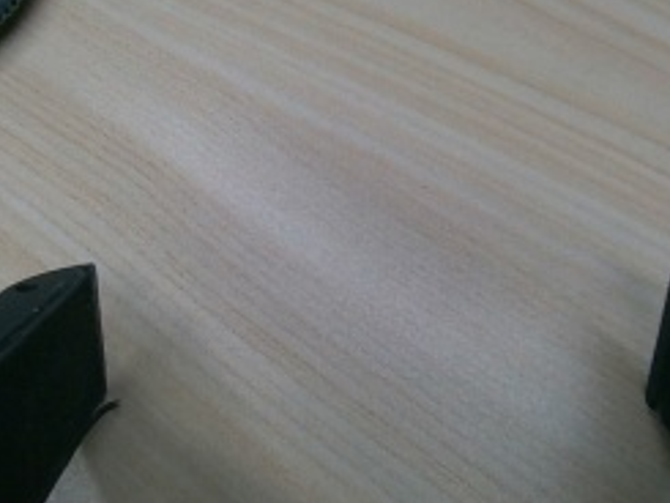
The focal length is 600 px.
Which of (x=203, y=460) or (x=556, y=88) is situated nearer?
(x=203, y=460)

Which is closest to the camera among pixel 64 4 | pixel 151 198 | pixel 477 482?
pixel 477 482

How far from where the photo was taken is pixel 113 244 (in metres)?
0.110

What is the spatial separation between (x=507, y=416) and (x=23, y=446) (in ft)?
0.232

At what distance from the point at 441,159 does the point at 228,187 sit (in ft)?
0.141

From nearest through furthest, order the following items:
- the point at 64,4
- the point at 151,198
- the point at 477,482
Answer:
the point at 477,482, the point at 151,198, the point at 64,4

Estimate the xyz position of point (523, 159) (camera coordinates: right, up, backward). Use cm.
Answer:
(3.8, 1.8, -12.1)

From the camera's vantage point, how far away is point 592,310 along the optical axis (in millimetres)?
106

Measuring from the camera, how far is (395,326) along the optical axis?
104 millimetres

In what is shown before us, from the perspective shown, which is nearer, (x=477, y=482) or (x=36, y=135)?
(x=477, y=482)

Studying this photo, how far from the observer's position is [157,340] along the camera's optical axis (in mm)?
101

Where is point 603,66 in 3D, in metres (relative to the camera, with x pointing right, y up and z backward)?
(0.059, 0.041, -0.133)

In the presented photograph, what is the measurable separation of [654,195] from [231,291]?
84 millimetres

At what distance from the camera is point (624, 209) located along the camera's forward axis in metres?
0.116

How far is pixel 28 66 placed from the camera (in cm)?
12.9

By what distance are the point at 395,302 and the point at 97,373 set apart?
0.050 m

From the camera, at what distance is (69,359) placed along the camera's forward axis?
7.3 cm

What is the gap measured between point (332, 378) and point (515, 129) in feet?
0.212

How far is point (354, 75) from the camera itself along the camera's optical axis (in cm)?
13.0

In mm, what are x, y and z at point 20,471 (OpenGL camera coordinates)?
(-34, -24, -63)

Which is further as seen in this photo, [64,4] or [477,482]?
[64,4]

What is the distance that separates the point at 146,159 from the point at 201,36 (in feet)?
0.116

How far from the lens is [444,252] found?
0.111 meters
